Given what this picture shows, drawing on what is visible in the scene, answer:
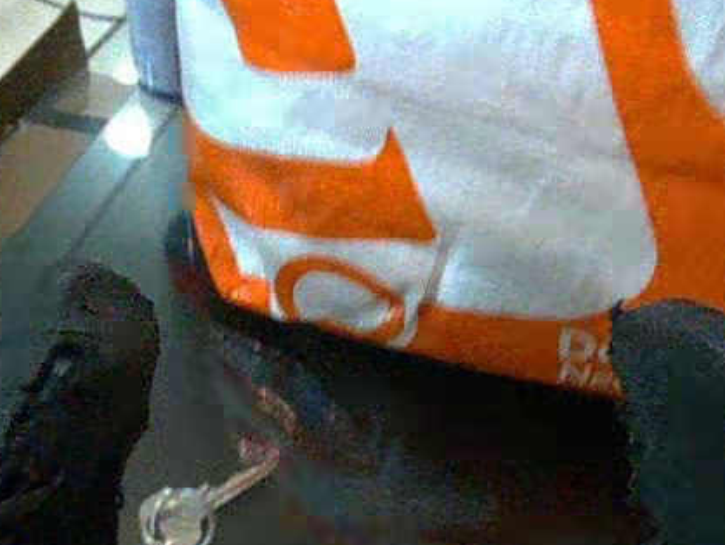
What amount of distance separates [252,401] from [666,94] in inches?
7.75

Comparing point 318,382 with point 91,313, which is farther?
point 318,382

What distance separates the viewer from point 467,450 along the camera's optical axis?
28.8 cm

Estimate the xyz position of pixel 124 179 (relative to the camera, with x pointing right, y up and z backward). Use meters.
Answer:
(-0.131, 0.051, -0.376)

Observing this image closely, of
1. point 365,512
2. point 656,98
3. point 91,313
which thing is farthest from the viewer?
point 365,512

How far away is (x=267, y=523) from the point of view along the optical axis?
0.856 feet

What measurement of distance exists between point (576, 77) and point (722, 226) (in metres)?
0.06

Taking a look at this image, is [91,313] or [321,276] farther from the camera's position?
[321,276]

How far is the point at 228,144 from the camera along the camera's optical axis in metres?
0.24

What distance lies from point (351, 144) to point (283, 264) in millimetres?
67

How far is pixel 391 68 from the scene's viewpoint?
193 mm

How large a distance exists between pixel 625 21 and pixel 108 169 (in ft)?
0.97

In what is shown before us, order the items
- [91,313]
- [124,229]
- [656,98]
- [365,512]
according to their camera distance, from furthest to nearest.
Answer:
1. [124,229]
2. [365,512]
3. [656,98]
4. [91,313]

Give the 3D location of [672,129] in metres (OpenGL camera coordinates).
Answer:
(0.078, 0.036, -0.179)

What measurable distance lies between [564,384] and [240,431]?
5.09 inches

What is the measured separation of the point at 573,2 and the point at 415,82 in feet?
0.15

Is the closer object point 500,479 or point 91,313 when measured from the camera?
point 91,313

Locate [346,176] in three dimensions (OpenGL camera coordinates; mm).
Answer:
(-6, 31, -224)

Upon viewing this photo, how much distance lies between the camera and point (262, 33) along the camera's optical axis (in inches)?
8.11

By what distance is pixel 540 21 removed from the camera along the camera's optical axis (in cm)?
17.2

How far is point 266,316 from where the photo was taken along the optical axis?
12.75 inches

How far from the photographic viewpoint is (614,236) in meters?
0.21

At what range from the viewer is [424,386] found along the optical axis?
1.000ft
